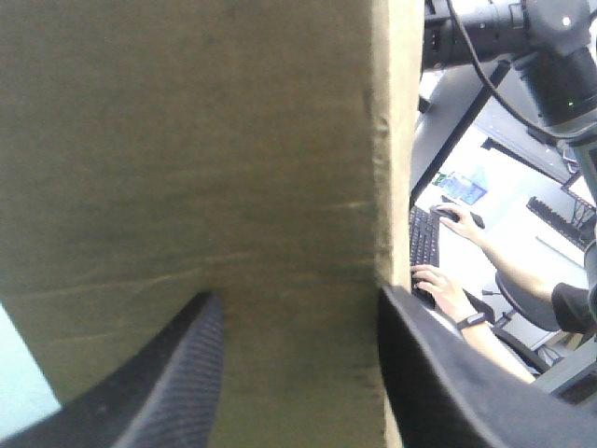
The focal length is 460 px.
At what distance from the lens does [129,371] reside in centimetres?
8.0

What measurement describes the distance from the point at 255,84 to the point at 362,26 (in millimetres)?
23

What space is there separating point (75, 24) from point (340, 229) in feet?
0.228

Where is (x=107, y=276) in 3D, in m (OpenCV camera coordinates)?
(-0.048, 0.019, 0.118)

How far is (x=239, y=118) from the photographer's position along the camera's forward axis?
0.317 ft

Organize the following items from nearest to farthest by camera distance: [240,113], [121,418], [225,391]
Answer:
[121,418] → [240,113] → [225,391]

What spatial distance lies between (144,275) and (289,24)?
0.070 m

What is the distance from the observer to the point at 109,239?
4.44 inches

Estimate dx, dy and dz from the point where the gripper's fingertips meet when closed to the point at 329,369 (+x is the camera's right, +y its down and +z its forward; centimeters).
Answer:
(0.8, 1.5, 0.7)

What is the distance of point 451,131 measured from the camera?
1.906ft

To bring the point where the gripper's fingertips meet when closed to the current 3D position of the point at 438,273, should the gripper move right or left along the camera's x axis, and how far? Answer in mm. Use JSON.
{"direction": "right", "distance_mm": 250}

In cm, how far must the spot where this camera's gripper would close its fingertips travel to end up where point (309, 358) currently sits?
1.3

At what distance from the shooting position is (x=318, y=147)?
9.8cm

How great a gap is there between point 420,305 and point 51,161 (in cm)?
8.9

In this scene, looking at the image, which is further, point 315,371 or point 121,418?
point 315,371

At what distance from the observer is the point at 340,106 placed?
94mm

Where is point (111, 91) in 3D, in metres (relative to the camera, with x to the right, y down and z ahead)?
(-0.038, -0.023, 0.096)

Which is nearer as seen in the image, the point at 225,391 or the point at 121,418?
the point at 121,418

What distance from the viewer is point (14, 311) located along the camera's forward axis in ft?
0.412

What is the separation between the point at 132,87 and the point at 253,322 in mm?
65

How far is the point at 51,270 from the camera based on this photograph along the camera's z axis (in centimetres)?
11.8

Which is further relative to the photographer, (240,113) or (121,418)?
(240,113)

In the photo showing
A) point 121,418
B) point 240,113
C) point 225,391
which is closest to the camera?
point 121,418

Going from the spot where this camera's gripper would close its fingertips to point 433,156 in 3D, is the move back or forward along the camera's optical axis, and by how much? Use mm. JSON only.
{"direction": "forward", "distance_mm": 480}

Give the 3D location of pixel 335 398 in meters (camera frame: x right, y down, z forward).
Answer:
(0.011, 0.056, 0.131)

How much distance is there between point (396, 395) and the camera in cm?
10.3

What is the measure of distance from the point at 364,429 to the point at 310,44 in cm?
10.9
